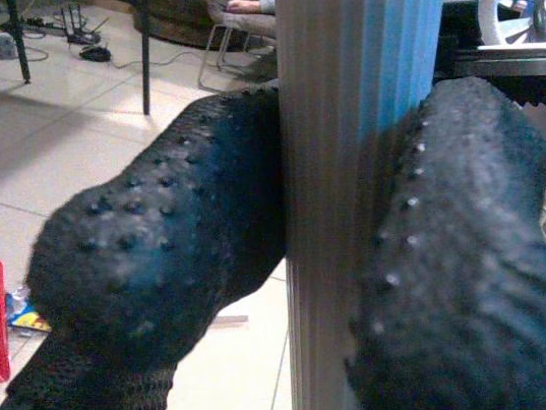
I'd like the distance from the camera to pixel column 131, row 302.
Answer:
about 2.5 inches
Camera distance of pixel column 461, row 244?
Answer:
about 2.5 inches
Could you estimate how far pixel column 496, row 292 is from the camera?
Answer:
about 2.3 inches
